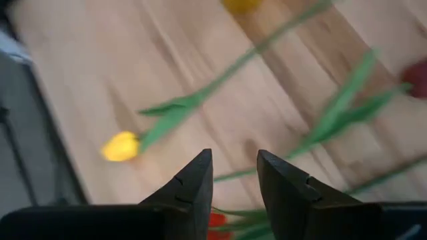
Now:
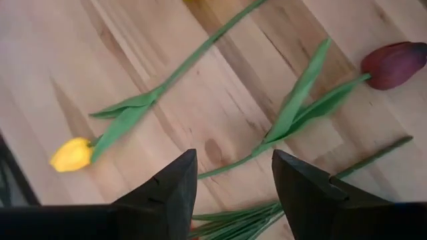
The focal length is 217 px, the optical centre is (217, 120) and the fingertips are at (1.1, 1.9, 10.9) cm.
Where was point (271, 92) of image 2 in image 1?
[310, 99]
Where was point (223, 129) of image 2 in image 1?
[261, 131]
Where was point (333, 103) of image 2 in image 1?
[371, 110]
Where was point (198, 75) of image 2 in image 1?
[242, 81]
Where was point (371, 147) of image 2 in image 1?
[409, 154]
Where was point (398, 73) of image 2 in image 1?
out of view
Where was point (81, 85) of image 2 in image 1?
[131, 85]
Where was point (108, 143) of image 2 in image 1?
[154, 138]
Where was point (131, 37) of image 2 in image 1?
[181, 44]
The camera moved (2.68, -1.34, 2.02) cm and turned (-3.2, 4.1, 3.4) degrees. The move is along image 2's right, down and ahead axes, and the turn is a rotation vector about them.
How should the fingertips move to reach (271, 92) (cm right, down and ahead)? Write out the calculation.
Same point in image 1: (310, 99)
Lens distortion: small
Corrected for the turn = (310, 99) rotated by (3.2, -4.1, -3.4) degrees = (291, 82)
Disparity in x = 291 − 271 = 20 px
Pixels from centre = 291 − 217 = 74 px
Depth = (focal length × move right − pixels from centre × move ahead) / disparity = (217 × 2.68 − 74 × 2.02) / 20 = (581.56 − 149.48) / 20 = 432.08 / 20 = 21.6 cm
Right of the camera = (x − centre x) × depth / focal length = (271 − 217) × 21.6 / 217 = 5.4 cm
Down from the camera = (y − centre y) × depth / focal length = (92 − 120) × 21.6 / 217 = -2.8 cm
From the fingertips = (right, down, depth) − fingertips = (5.4, -2.8, 21.6) − (1.1, 1.9, 10.9) = (4.3, -4.7, 10.7) cm
Is that point where the fingertips would close? no
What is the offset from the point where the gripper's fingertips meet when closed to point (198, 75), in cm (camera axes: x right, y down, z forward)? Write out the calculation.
Same point in image 1: (242, 81)
Lens distortion: small
Corrected for the turn = (242, 81) rotated by (3.2, -4.1, -3.4) degrees = (224, 68)
Disparity in x = 224 − 198 = 26 px
Pixels from centre = 224 − 217 = 7 px
Depth = (focal length × move right − pixels from centre × move ahead) / disparity = (217 × 2.68 − 7 × 2.02) / 26 = (581.56 − 14.14) / 26 = 567.42 / 26 = 21.8 cm
Right of the camera = (x − centre x) × depth / focal length = (198 − 217) × 21.8 / 217 = -1.9 cm
Down from the camera = (y − centre y) × depth / focal length = (75 − 120) × 21.8 / 217 = -4.5 cm
From the fingertips = (right, down, depth) − fingertips = (-1.9, -4.5, 21.8) − (1.1, 1.9, 10.9) = (-3.0, -6.4, 10.9) cm
Is that point where the fingertips would close? no
